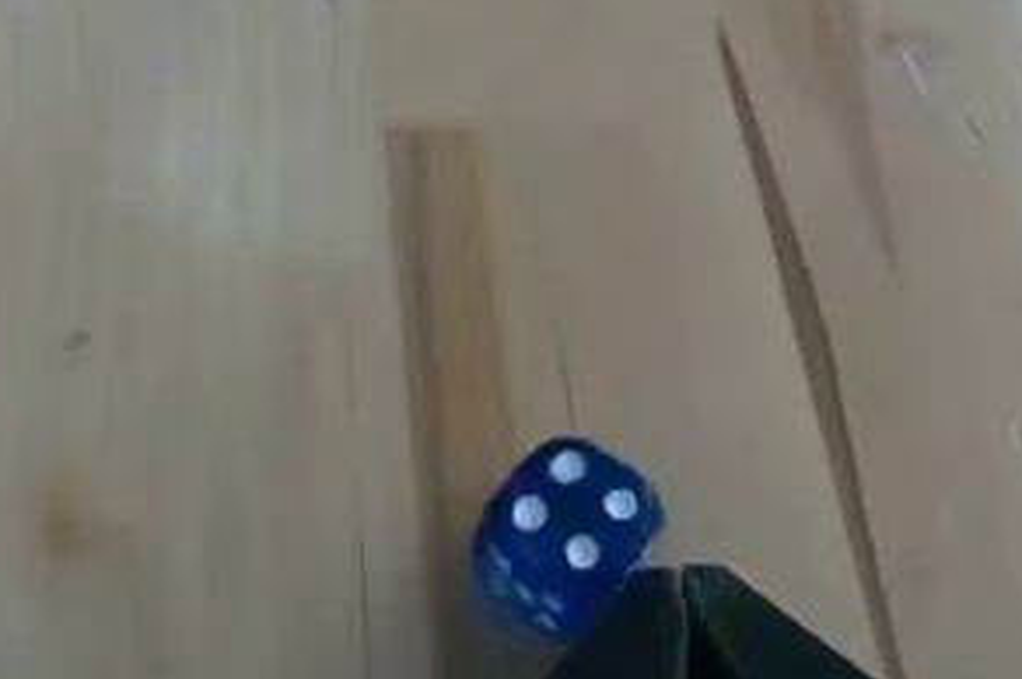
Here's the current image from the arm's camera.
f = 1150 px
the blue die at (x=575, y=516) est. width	0.014m
